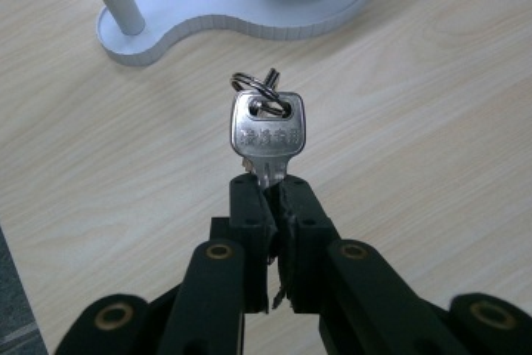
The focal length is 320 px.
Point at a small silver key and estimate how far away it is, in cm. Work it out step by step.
Location: (268, 136)
Opposite edges: (231, 139), (305, 139)
Span in the image = 305 - 231 = 74 px
Physical span: about 2.7 cm
Depth = focal length * physical span / span in the image = 320 * 2.7 / 74 = 11.7 cm
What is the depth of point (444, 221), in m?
0.228
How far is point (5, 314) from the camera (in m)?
0.828
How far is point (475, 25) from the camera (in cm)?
26.4
